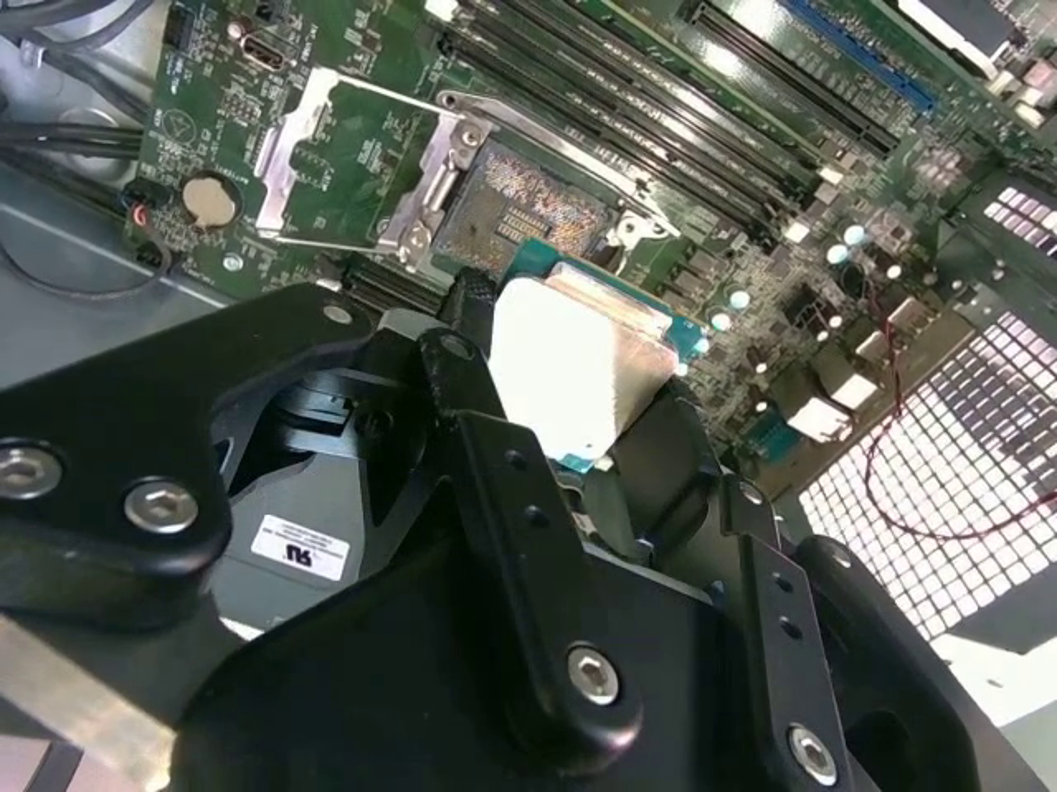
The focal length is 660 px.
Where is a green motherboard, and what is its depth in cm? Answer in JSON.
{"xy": [732, 152], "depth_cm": 24.2}
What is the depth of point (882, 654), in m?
0.10
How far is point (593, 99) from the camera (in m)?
0.23
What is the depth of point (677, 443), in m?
0.14
